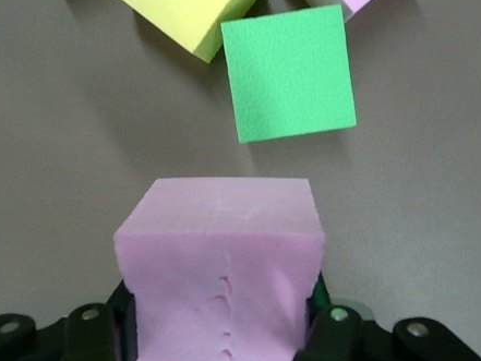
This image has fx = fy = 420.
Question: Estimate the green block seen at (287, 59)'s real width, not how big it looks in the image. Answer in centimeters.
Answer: 5.8

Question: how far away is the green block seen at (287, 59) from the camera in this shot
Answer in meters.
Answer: 0.208

